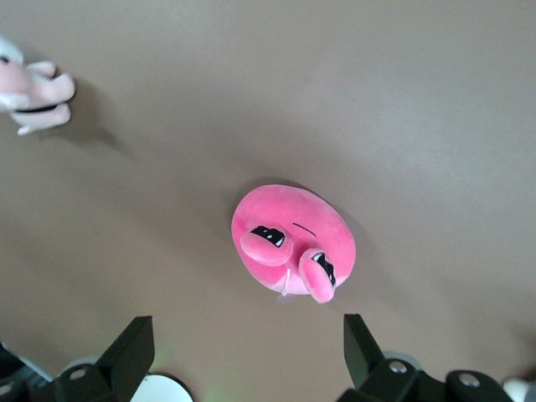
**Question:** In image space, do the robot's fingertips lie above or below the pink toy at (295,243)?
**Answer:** below

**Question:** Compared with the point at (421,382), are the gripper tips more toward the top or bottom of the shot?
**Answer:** top

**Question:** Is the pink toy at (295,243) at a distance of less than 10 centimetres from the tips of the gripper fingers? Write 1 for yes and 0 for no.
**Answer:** 0

